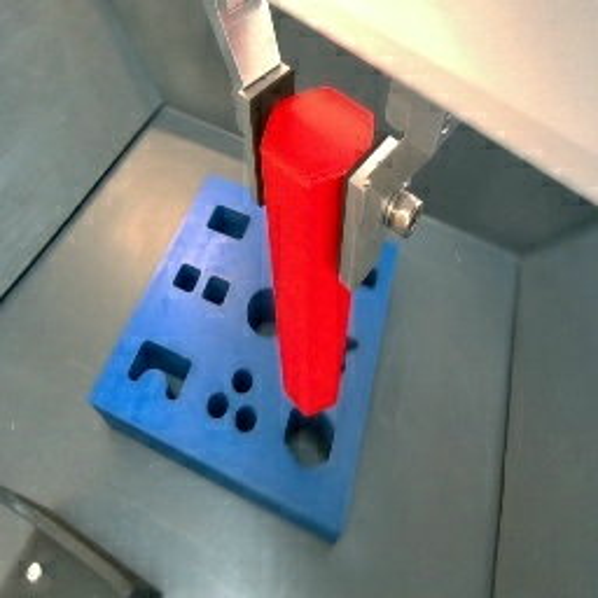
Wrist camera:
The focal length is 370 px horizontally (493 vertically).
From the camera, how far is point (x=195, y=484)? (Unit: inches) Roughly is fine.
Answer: 13
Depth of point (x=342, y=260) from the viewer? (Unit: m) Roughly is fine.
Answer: 0.13
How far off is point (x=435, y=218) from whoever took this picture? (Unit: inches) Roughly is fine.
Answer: 19
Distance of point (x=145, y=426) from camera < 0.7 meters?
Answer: yes
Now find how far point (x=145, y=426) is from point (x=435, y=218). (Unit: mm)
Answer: 393
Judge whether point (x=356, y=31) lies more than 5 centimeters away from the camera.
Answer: yes
